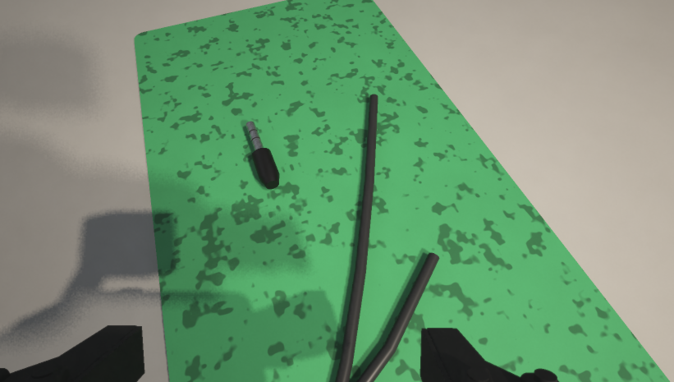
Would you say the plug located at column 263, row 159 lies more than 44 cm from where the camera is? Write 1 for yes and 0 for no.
0
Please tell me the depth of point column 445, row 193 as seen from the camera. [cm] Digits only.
22.1
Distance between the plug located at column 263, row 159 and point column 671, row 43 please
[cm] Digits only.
35.8
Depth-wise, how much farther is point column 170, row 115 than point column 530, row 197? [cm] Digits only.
4.2
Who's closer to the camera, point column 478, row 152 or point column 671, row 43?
point column 478, row 152
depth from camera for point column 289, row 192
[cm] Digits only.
22.4
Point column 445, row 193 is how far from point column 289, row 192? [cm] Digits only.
9.9
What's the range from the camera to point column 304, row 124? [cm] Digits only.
25.5
